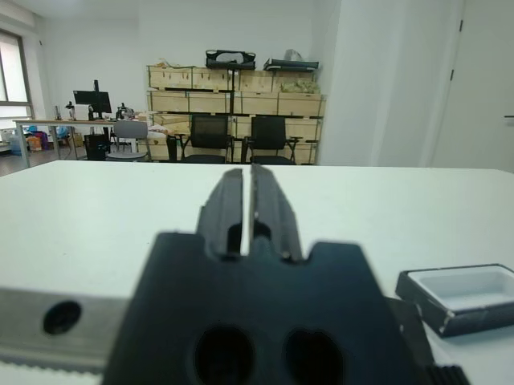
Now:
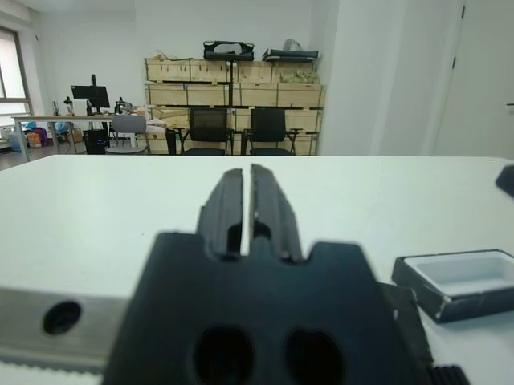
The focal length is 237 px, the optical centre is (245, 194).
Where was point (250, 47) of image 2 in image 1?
[252, 57]
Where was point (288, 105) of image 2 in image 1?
[289, 114]
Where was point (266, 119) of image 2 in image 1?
[266, 127]
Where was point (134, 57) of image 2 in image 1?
[136, 63]
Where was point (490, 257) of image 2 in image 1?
[491, 271]
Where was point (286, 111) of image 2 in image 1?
[286, 120]
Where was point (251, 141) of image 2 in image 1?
[252, 148]
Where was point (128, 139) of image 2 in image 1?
[129, 144]
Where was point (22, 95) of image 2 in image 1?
[24, 99]
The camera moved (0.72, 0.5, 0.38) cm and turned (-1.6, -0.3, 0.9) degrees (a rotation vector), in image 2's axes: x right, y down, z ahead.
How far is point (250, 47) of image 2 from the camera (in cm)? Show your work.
Match in image 1: (252, 57)
Lens distortion: small
With the camera's turn undone = (252, 57) rotated by (1.6, 0.3, -0.9) degrees = (251, 48)
Parallax in x = 251 − 250 = 1 px, too small to triangulate
Depth ≈ 280.7 cm
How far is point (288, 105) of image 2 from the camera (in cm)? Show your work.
Match in image 1: (289, 114)
Lens distortion: small
With the camera's turn undone = (289, 114) rotated by (1.6, 0.3, -0.9) degrees = (289, 106)
Parallax in x = 289 − 288 = 1 px, too small to triangulate
Depth ≈ 290.0 cm
